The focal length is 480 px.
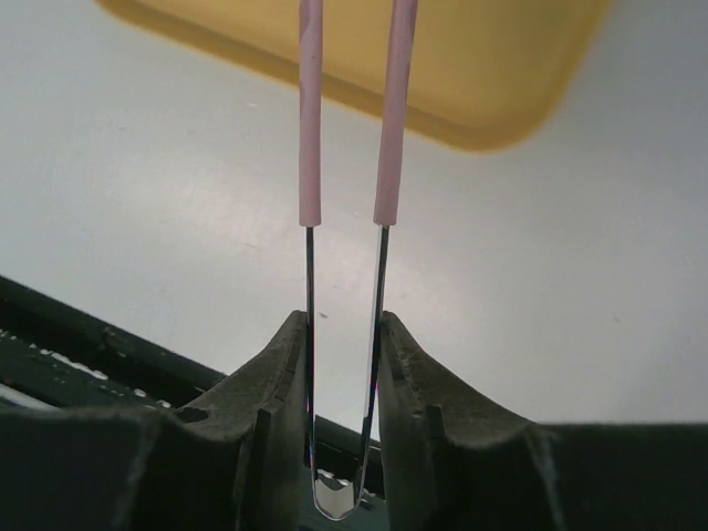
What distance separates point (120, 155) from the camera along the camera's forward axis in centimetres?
24.7

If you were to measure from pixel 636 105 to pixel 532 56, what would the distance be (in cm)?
5.0

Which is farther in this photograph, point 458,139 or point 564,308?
point 564,308

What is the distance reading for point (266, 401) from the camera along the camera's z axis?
80 millimetres

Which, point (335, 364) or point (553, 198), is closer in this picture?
point (553, 198)

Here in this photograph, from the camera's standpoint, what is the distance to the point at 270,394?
0.274 ft

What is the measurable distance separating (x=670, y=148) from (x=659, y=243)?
1.78 inches

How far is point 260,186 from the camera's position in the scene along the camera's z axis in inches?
9.58

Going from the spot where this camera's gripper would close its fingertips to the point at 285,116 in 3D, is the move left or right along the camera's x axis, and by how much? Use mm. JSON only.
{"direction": "left", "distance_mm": 30}

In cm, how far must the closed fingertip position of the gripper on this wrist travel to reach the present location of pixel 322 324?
12.5

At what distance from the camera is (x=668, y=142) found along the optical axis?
0.21 meters

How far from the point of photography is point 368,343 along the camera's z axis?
273mm

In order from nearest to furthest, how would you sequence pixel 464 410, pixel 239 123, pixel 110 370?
pixel 464 410 → pixel 239 123 → pixel 110 370

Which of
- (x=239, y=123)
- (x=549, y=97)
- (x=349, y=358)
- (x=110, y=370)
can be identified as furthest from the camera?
(x=110, y=370)

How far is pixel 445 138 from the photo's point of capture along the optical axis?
8.39 inches

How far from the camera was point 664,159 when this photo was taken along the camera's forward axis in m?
0.21

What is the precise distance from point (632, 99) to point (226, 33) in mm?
180

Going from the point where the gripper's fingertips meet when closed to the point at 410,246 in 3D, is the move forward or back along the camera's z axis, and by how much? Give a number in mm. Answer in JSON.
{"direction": "forward", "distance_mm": 96}

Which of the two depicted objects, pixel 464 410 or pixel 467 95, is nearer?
pixel 464 410

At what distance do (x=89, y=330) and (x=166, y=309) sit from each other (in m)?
0.06

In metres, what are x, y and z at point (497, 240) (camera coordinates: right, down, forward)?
(0.071, -0.012, 0.237)

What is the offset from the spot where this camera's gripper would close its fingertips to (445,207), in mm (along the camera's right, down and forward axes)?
(47, -45, 85)

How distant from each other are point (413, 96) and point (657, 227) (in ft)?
0.43

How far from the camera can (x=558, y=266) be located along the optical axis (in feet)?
0.78

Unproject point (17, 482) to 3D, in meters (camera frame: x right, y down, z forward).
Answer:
(-0.022, 0.014, 0.031)

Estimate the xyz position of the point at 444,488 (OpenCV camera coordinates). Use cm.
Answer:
(1.0, 2.5, 5.3)

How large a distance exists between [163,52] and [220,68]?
0.03 metres
